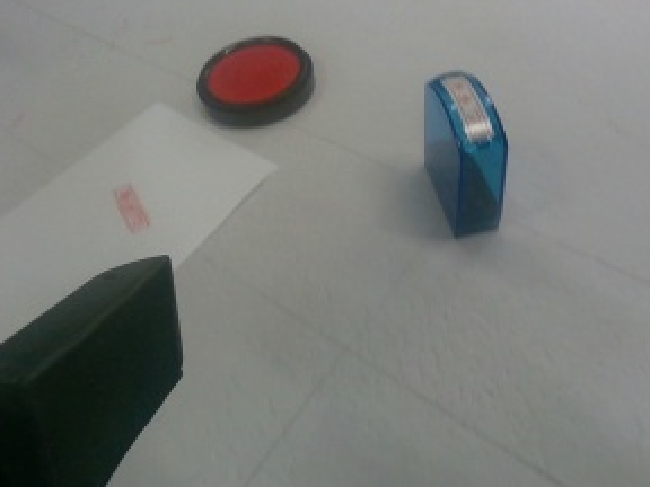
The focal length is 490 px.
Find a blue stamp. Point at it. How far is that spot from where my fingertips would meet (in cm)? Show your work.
Where the fingertips would meet: pixel (414, 271), depth ≈ 11.2 cm
Blue stamp: pixel (463, 156), depth ≈ 18.5 cm
Ahead = object depth − fingertip depth = 18.5 − 11.2 = 7.3 cm
Right of the fingertips ≈ 2.4 cm
Down from the fingertips ≈ -3.9 cm
Distance = √(ahead² + right² + down²) = √(7.3² + 2.4² + (-3.9)²) = 8.6 cm
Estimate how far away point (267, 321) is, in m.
0.210
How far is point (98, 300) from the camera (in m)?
0.071
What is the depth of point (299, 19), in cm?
33.9
